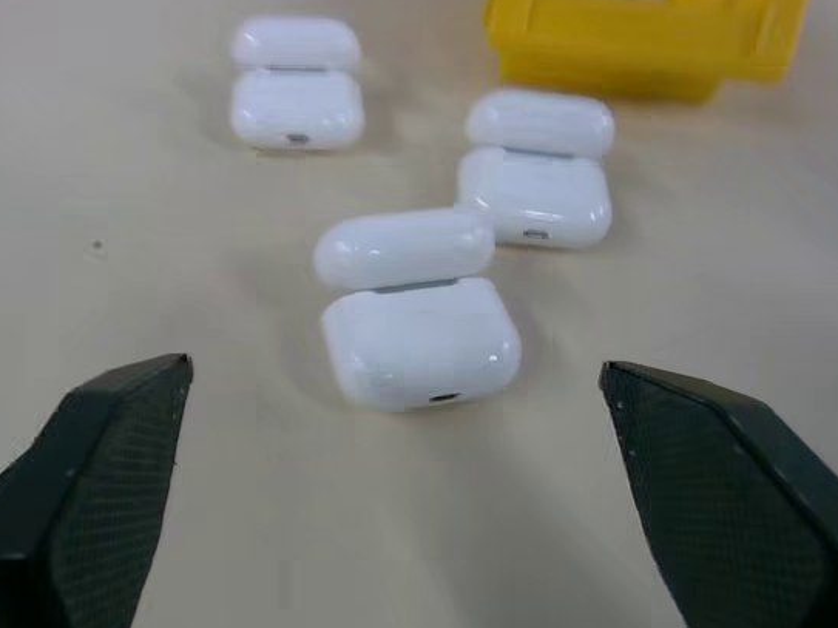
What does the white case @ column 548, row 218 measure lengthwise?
51 millimetres
